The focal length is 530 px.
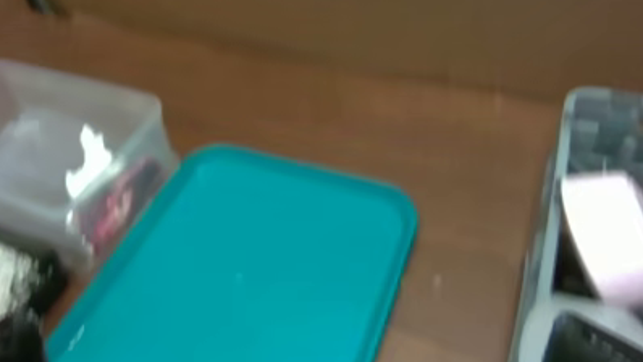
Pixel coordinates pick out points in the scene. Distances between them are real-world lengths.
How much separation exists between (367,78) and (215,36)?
27.4cm

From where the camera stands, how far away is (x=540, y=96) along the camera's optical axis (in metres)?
0.676

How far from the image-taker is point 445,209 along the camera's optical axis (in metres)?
0.598

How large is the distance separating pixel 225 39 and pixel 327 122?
0.875 ft

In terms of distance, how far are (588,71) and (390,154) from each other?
250mm

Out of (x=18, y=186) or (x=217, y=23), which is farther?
(x=217, y=23)

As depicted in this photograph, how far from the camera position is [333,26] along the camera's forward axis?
0.735 metres

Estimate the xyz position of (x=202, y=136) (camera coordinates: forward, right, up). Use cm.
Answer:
(72.3, -16.6, 6.3)

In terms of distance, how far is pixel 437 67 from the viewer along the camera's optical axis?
0.709m

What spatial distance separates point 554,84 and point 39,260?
0.654m

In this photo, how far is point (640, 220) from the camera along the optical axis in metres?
0.409

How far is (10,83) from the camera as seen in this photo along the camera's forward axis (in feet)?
2.373

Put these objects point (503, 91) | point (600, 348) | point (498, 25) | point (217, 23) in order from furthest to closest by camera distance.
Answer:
point (217, 23) > point (503, 91) > point (498, 25) > point (600, 348)

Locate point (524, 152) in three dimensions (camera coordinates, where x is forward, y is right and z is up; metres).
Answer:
(0.640, 0.242, 0.035)

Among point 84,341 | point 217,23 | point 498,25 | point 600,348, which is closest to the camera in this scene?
point 600,348

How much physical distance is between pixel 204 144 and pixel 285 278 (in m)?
0.248

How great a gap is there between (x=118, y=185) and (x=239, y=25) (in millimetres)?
366

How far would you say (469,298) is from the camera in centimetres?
52.4

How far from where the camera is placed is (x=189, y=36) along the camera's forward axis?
0.885 metres

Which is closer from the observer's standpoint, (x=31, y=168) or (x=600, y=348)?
(x=600, y=348)

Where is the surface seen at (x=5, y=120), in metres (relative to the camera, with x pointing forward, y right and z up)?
(0.740, -0.466, 0.089)

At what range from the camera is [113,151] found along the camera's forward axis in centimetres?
71.3

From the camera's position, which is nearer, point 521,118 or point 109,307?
point 109,307
